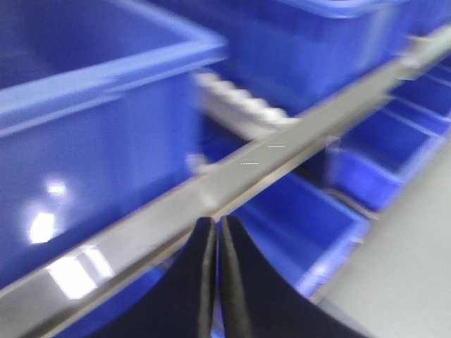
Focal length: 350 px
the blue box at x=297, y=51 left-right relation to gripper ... Right.
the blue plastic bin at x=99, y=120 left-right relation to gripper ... Left.
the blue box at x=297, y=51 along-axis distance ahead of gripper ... 41.8 centimetres.
